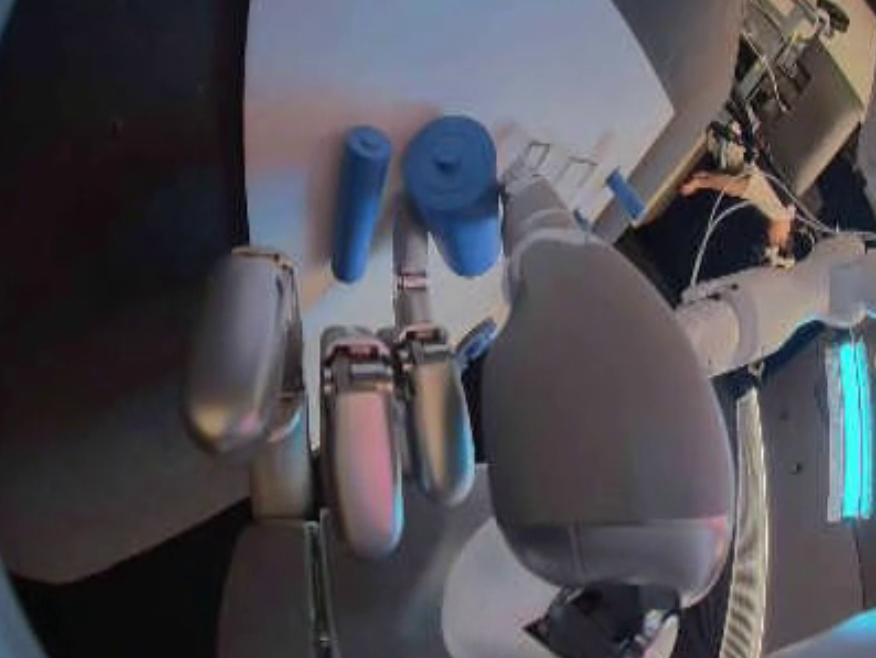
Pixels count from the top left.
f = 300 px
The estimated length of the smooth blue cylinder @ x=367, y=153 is 5 centimetres.
